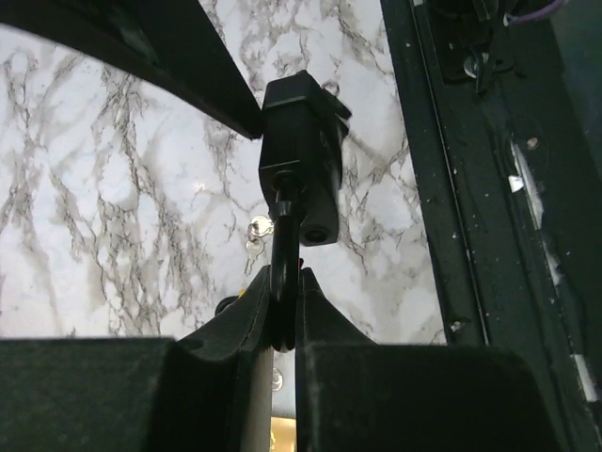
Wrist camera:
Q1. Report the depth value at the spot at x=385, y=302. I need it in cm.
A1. It's about 34.0 cm away.

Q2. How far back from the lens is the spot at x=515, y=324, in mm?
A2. It's 316 mm away.

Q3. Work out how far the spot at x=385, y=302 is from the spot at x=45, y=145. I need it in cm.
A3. My estimate is 45.7 cm.

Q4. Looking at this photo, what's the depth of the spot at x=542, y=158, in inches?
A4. About 13.5 in from the camera.

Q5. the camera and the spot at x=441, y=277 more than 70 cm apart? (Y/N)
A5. N

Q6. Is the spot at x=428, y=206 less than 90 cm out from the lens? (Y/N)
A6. Y

